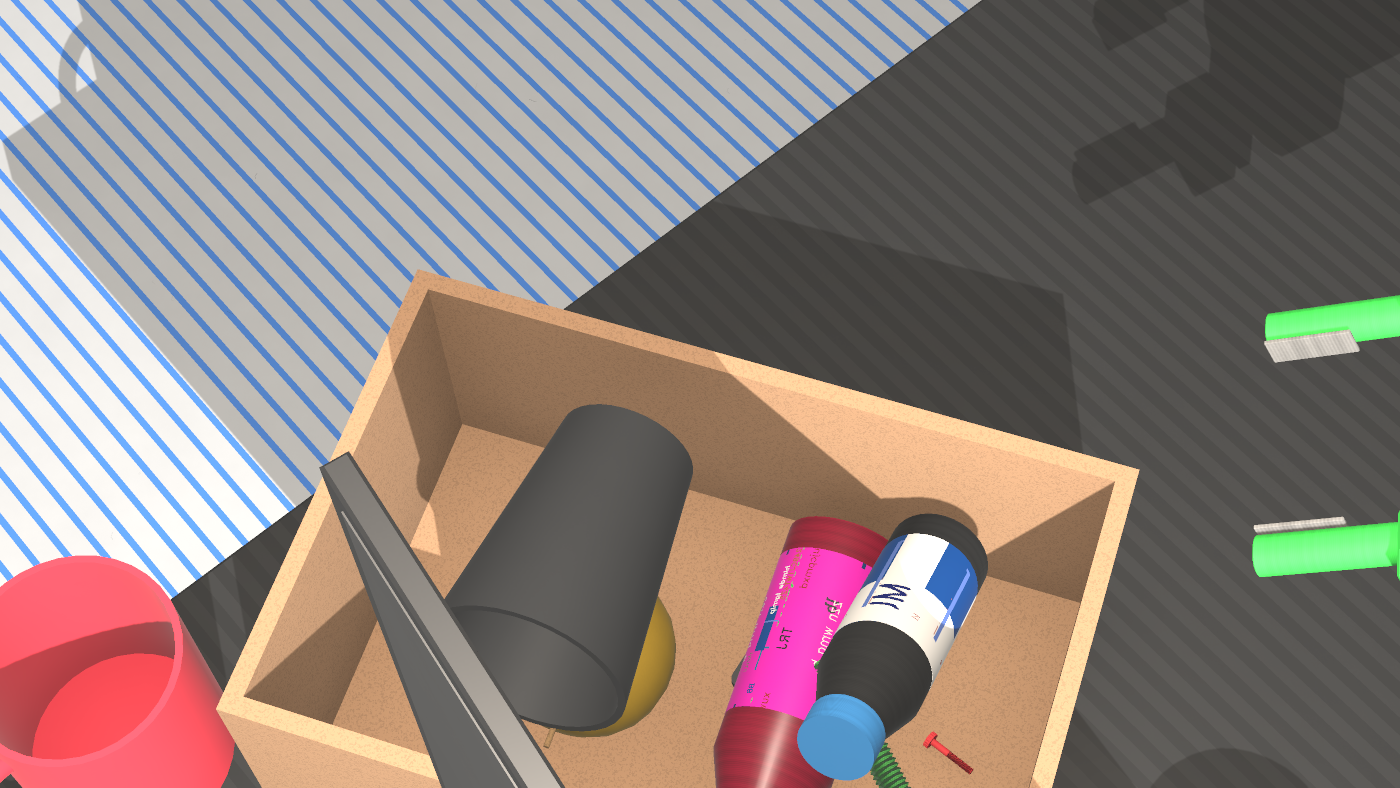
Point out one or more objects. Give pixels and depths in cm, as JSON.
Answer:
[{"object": "bottle", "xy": [892, 643], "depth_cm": 87.5}]

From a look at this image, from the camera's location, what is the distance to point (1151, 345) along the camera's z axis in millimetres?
1059

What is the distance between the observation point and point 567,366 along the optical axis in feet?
3.16

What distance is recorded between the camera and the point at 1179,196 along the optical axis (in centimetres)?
109.7

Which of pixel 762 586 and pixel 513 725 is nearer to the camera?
pixel 513 725

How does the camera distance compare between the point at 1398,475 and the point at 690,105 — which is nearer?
the point at 1398,475

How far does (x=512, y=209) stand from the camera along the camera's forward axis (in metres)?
2.15

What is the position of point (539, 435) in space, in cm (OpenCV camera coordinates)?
(-7.1, 1.8, 103.0)

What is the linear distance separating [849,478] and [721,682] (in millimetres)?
103

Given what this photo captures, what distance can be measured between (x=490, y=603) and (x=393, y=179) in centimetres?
137.6

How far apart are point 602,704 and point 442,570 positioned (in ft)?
0.51

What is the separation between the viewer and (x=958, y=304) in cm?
107.2

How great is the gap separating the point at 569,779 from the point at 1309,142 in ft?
1.53

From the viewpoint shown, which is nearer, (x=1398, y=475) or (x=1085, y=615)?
(x=1085, y=615)

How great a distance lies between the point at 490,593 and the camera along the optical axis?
0.84m

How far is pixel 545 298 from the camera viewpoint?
2.10 m

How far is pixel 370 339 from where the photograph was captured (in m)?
2.09

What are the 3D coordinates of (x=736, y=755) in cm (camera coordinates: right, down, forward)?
(1.4, 14.3, 91.9)
